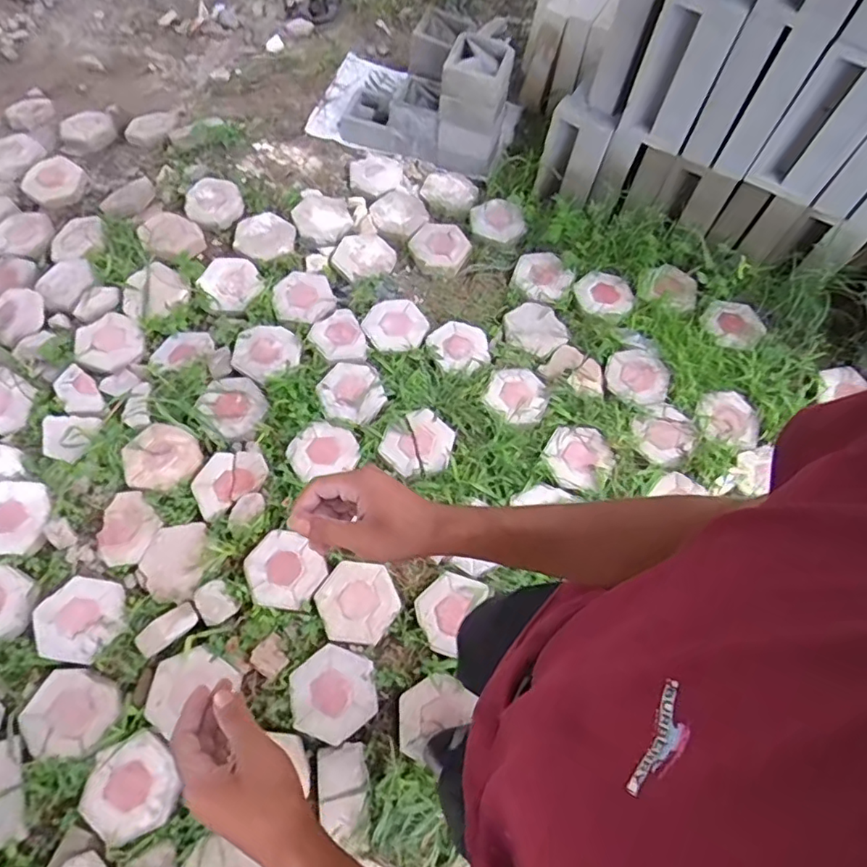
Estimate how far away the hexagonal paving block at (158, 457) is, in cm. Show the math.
Edge pixels: (121, 455), (203, 455)
True size ≈ 23.2 cm
Apparent size = 203 − 121 = 82 px
Focal length ≈ 570 px
Distance = focal length × true size / apparent size = 570 × 23.2 / 82 = 161.3 cm
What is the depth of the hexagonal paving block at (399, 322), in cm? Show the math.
Edge pixels: (361, 325), (429, 325)
True size ≈ 21.7 cm
Apparent size = 429 − 361 = 68 px
Distance = focal length × true size / apparent size = 570 × 21.7 / 68 = 181.9 cm
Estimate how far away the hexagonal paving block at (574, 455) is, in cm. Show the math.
Edge pixels: (543, 458), (614, 459)
True size ≈ 20.8 cm
Apparent size = √((614 − 543)² + (459 − 458)²) = 71 px
Distance = focal length × true size / apparent size = 570 × 20.8 / 71 = 167.0 cm
